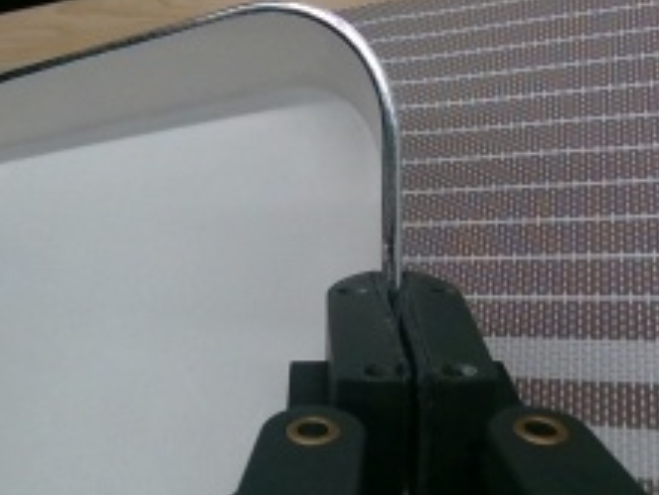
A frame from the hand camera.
The scene depth at the tray at x=120, y=320 is one hundred sixty-six millimetres.
The scene depth at the point at x=645, y=246 is one hundred seventy millimetres.
The scene depth at the point at x=618, y=386 is one hundred fifty-one millimetres.
